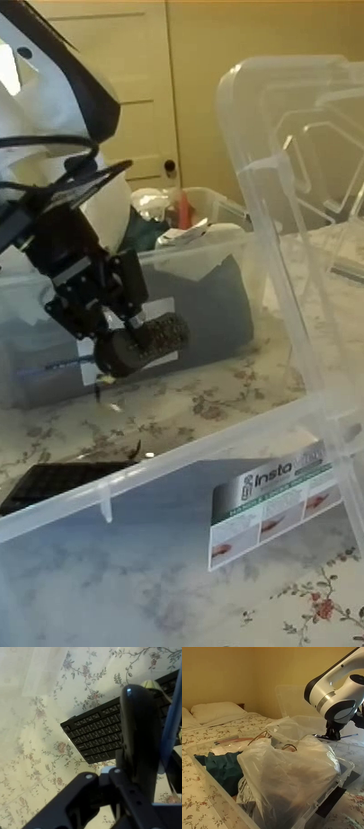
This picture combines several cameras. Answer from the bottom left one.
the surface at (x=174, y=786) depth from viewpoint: 6 inches
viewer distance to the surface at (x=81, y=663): 18 inches
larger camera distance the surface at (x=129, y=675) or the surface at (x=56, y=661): the surface at (x=56, y=661)
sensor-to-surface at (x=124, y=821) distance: 3 inches
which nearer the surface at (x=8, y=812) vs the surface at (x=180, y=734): the surface at (x=180, y=734)
